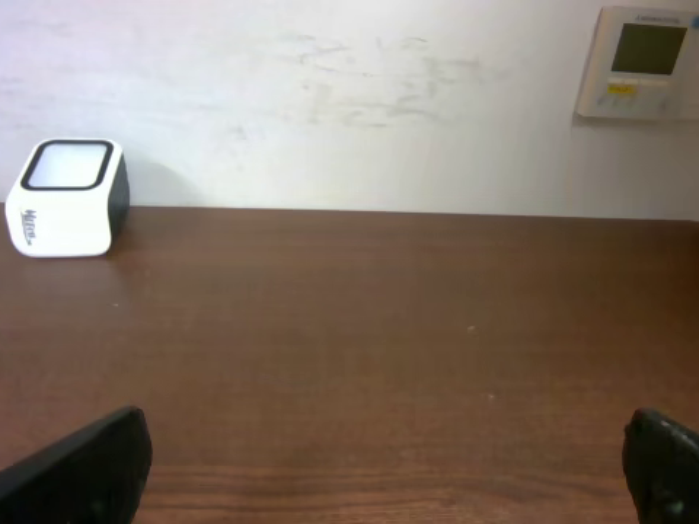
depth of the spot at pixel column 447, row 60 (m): 0.56
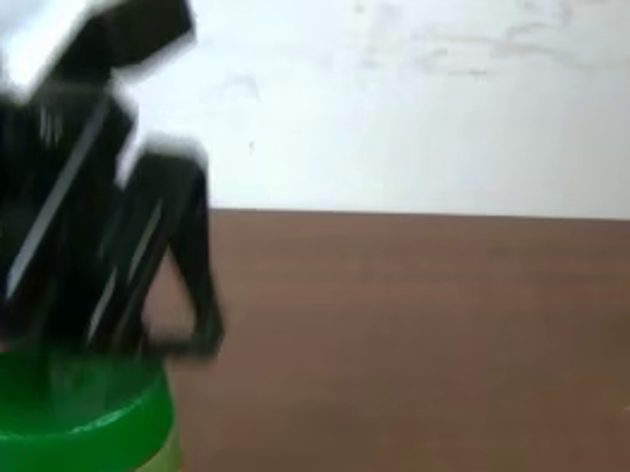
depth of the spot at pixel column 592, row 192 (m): 0.62
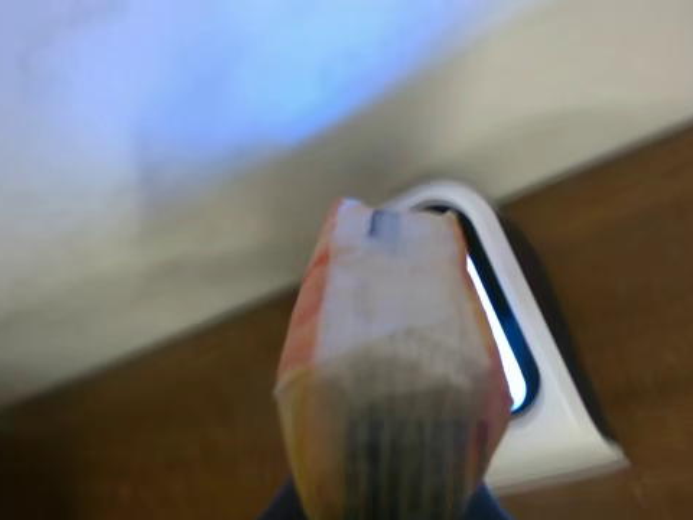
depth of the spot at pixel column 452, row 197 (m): 0.17
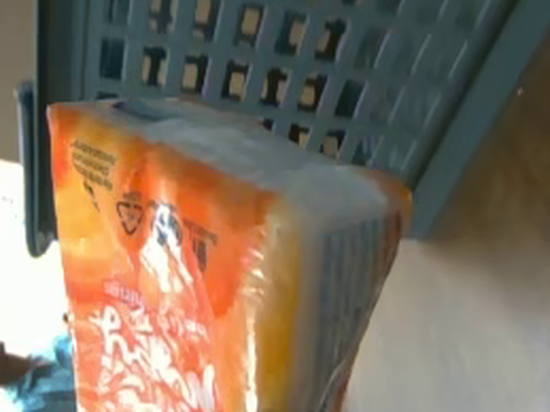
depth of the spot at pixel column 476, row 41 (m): 0.39
